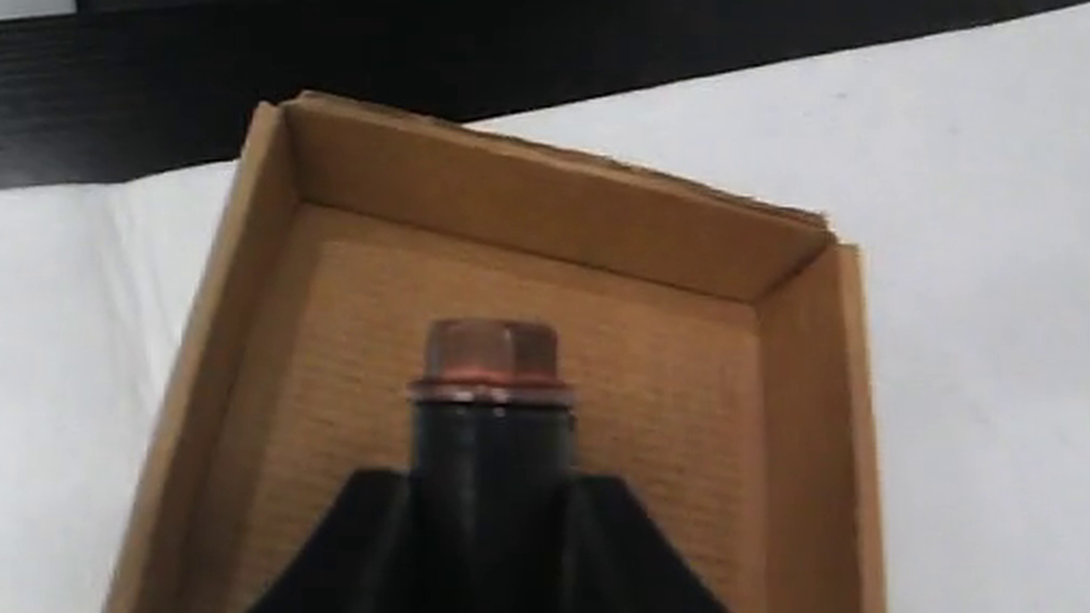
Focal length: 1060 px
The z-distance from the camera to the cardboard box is 29.3 centimetres.
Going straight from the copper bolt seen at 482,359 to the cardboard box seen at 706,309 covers 19.1 centimetres.
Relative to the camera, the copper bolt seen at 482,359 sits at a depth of 11.3 centimetres.
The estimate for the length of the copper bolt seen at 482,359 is 1.4 centimetres.
